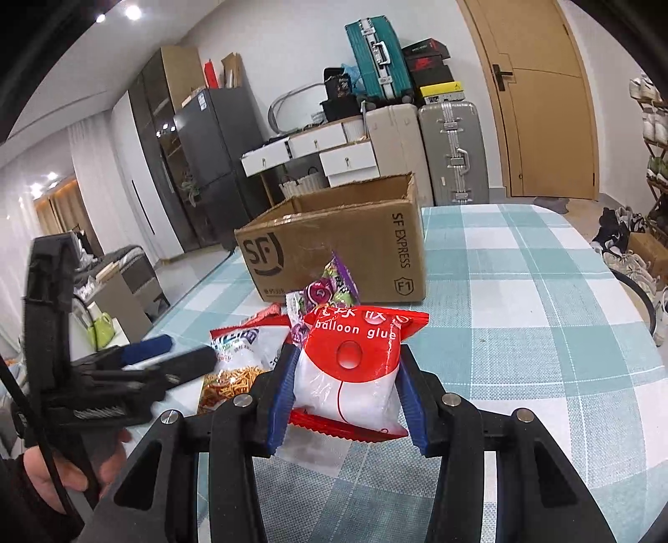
Camera-to-point (244, 150) range?
A: 3.46 m
B: 5.68 m
C: 2.10 m
D: 9.33 m
C
Camera-to-point (309, 83) range?
A: 1.12 m
B: 1.85 m
B
Camera-to-point (338, 154) range?
A: 2.69 m
B: 1.75 m
B
Camera-to-point (178, 103) range?
A: 1.80 m
B: 0.80 m
C: 1.21 m
D: 2.70 m
A
Camera-to-point (442, 371) range?
A: 0.45 m
B: 0.21 m
C: 0.10 m
D: 0.98 m
B
Camera-to-point (259, 87) range?
A: 1.97 m
B: 4.28 m
C: 0.91 m
A
How far away from the viewer does point (439, 150) sit?
A: 3.11 m
B: 6.64 m
C: 1.45 m
C
